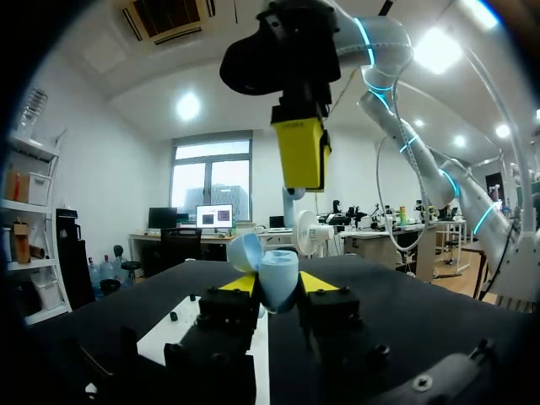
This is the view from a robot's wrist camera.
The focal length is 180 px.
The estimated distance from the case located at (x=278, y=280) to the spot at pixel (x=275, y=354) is 5.1 in.
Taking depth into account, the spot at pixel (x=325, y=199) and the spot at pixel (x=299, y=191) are 109.1 in apart.
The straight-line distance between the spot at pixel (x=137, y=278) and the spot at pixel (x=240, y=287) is 111.4 in.
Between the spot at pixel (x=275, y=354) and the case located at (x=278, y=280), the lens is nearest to the case located at (x=278, y=280).
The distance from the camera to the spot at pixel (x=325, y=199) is 109.3 in.
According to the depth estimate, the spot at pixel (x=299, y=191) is 4.3 in from the camera.
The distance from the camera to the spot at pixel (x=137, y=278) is 71.5 in.
